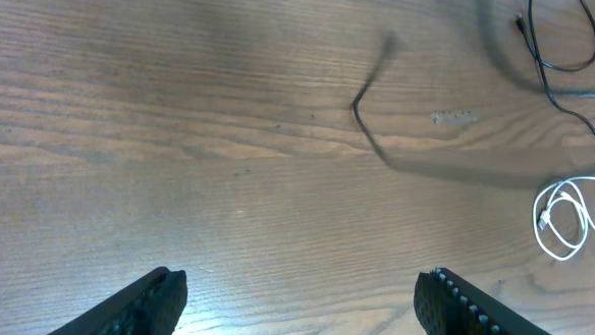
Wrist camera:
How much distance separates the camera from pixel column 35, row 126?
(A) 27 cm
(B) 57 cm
(A)
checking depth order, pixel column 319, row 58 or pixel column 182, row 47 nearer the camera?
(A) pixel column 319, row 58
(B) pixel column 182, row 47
(B)
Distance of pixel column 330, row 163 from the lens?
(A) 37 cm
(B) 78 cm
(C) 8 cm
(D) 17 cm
(A)
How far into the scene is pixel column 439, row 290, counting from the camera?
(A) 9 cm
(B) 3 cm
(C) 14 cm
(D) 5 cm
(A)
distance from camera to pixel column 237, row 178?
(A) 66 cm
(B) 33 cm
(B)
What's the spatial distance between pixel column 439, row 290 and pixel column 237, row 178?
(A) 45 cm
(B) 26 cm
(B)
